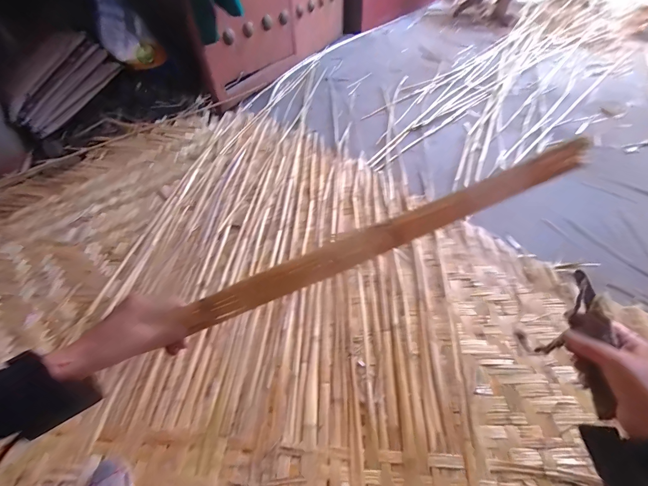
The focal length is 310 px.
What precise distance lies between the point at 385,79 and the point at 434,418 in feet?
5.056

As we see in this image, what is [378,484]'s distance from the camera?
539mm

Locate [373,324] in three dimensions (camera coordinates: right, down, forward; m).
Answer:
(0.117, 0.193, 0.722)

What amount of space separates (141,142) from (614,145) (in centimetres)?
184.3

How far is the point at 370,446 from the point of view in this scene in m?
0.576

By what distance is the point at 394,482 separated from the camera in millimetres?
542

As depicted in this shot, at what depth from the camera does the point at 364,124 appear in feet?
4.209

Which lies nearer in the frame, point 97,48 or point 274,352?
point 274,352

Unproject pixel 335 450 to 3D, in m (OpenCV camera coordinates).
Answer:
(0.022, 0.386, 0.569)

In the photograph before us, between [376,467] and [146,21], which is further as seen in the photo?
[146,21]

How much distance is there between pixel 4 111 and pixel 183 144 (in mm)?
558

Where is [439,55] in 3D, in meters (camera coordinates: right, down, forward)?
(0.657, -1.065, 1.739)

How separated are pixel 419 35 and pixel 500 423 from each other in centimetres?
220.7

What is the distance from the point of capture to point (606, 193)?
1.058 meters

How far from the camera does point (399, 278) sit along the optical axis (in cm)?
80.8

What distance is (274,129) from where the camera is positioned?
1280 millimetres

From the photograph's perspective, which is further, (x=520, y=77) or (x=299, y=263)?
(x=520, y=77)

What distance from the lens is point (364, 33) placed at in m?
2.017

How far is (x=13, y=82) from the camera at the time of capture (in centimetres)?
100.6

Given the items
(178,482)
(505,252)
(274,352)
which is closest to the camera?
(178,482)

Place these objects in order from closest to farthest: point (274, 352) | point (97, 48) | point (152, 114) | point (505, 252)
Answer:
1. point (274, 352)
2. point (505, 252)
3. point (97, 48)
4. point (152, 114)

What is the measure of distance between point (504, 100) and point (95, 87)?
171.8 centimetres

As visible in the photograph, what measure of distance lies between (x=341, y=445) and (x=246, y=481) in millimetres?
177
